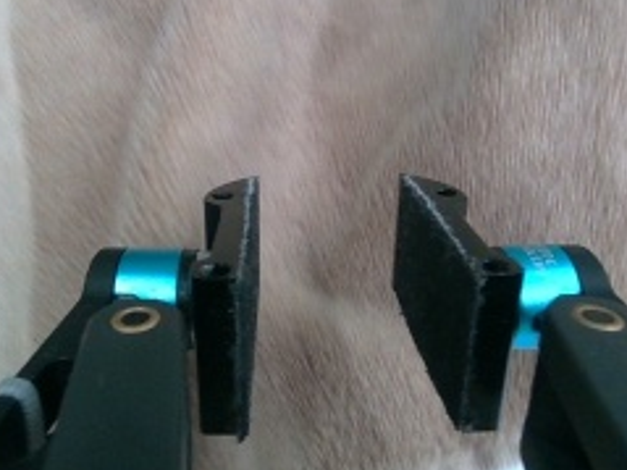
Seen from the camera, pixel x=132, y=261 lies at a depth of 8 cm.
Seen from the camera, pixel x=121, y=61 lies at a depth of 17 cm.
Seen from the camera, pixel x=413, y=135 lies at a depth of 16 cm.
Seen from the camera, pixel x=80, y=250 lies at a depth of 16 cm.
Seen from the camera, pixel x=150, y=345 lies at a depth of 7 cm.
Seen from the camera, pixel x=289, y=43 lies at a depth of 18 cm.
